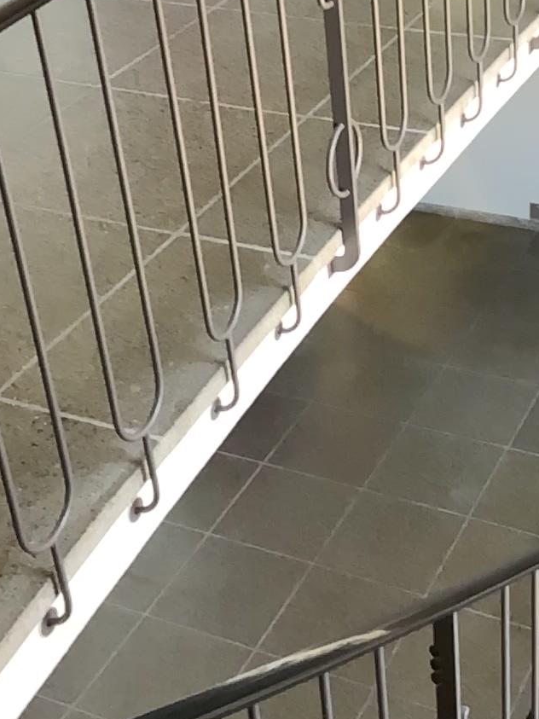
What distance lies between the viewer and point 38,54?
6.98 ft

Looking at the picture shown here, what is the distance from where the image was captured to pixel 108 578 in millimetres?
2481

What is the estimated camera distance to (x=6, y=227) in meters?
1.90

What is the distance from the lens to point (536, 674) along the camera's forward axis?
2797mm

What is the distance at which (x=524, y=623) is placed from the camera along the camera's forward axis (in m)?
2.67
